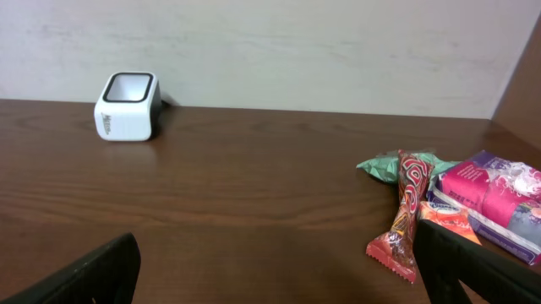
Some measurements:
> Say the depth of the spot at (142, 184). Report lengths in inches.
14.4 in
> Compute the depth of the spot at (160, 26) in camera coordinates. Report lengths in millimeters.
501 mm
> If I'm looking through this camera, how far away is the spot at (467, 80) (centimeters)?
57.5 cm
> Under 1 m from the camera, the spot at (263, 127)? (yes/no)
yes
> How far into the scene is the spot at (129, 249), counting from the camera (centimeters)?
9.1 cm
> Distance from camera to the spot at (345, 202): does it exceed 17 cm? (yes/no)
yes
